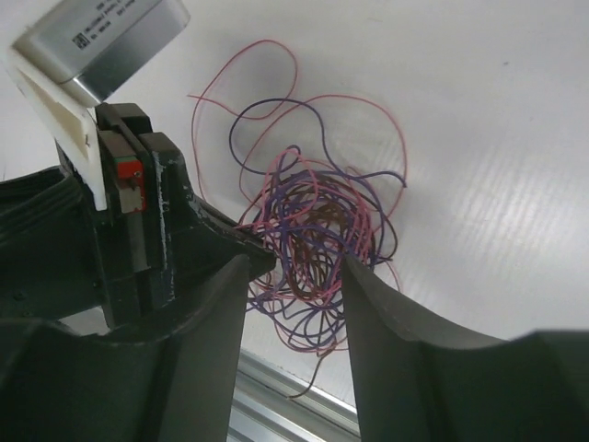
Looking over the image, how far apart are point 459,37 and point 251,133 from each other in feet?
0.51

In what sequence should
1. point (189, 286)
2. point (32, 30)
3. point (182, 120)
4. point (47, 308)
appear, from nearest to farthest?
point (32, 30), point (47, 308), point (189, 286), point (182, 120)

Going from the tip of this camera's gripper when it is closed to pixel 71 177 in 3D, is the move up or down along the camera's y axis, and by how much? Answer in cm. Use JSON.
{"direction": "up", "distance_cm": 3.3}

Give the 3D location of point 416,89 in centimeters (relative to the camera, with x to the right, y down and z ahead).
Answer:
(8.0, -8.6, 24.0)

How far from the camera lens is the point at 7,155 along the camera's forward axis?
36.7cm

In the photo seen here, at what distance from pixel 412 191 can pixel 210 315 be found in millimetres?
195

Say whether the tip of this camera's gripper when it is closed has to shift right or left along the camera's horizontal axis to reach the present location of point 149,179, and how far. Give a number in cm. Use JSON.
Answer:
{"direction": "left", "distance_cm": 5.0}

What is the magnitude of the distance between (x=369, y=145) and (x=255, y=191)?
0.09 metres

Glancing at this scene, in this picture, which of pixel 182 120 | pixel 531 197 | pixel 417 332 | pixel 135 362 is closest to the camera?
pixel 135 362

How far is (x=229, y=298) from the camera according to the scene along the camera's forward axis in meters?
0.11

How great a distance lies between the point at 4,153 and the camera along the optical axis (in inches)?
14.52

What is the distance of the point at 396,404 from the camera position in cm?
6.9

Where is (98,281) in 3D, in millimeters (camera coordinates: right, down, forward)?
(-77, 24, 139)

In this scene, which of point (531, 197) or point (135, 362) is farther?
point (531, 197)

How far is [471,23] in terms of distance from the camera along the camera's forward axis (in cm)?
22.6

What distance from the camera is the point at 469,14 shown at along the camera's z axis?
0.23 m

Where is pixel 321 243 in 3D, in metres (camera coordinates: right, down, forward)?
(0.017, 0.016, 0.245)

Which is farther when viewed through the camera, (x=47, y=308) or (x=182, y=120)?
(x=182, y=120)

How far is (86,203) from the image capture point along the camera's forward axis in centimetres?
12.4

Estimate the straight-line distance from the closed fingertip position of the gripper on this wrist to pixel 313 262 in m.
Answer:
0.10

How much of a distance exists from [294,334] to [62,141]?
0.22 meters

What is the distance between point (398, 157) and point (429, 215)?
44 mm

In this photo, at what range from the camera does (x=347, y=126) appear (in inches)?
10.09

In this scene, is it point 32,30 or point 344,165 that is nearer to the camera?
point 32,30

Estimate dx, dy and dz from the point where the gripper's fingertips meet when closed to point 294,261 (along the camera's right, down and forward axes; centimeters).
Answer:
(0.0, 1.1, 9.8)

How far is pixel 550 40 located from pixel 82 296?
282 millimetres

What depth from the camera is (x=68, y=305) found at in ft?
0.45
